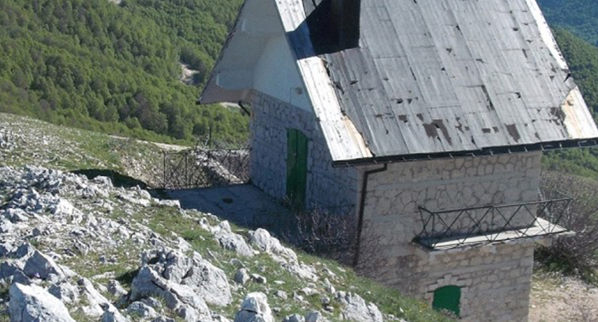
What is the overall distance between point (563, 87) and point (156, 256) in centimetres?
1056

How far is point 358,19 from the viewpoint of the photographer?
15.2 meters

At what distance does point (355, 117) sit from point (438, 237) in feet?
9.52

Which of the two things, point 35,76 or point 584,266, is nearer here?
point 584,266

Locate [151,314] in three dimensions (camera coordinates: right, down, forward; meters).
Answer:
(-1.41, 1.47, 7.57)

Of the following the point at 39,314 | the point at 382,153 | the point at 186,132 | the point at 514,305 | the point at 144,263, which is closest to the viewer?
the point at 39,314

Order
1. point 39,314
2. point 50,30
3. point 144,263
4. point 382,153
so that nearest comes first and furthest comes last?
point 39,314, point 144,263, point 382,153, point 50,30

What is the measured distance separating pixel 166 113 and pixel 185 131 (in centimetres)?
279

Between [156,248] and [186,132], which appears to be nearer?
[156,248]

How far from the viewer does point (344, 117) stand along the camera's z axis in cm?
1422

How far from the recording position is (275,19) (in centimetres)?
1578

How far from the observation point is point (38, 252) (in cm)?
840

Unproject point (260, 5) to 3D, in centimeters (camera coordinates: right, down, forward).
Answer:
(-77, -312, 1592)

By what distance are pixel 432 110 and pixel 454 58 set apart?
5.09ft

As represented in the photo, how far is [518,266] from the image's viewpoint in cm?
1662

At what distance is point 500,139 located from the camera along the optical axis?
50.2 ft

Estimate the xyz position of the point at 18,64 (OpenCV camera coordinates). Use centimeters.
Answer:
(-1874, -645, 5163)

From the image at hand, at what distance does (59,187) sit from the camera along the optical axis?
12.4 meters

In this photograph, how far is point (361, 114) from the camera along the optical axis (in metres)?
14.4

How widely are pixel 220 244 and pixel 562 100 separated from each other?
8.40 meters

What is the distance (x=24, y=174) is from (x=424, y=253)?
7.57m

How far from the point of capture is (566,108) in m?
16.4

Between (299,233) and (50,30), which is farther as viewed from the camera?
(50,30)
